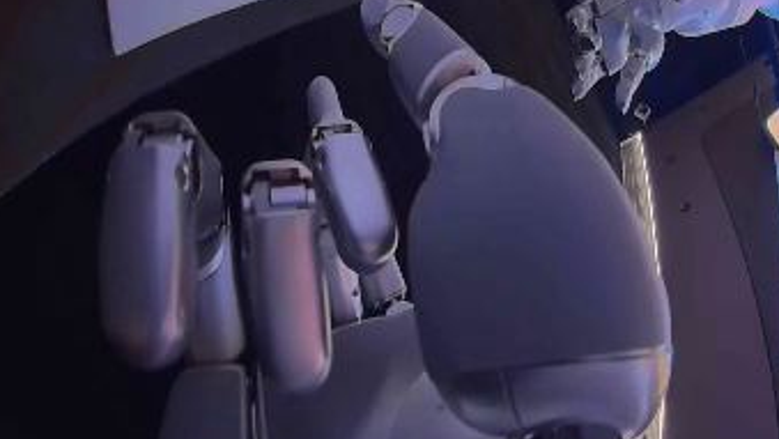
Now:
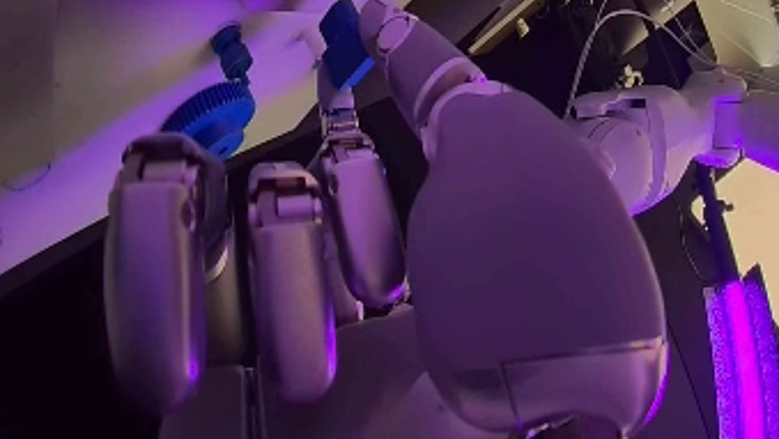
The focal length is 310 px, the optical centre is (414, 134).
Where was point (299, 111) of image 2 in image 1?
out of view
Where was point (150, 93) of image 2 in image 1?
out of view
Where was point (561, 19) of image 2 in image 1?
out of view
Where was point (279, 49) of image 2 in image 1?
out of view
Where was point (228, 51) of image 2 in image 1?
out of view
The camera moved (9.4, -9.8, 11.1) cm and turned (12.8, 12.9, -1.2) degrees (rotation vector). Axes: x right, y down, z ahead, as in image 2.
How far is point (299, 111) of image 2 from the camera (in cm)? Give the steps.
Match in image 1: out of view, so can't triangulate
Depth by eye ~ 29.8 cm
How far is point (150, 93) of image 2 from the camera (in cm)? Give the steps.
Match in image 1: out of view, so can't triangulate
Depth by eye ~ 10.5 cm
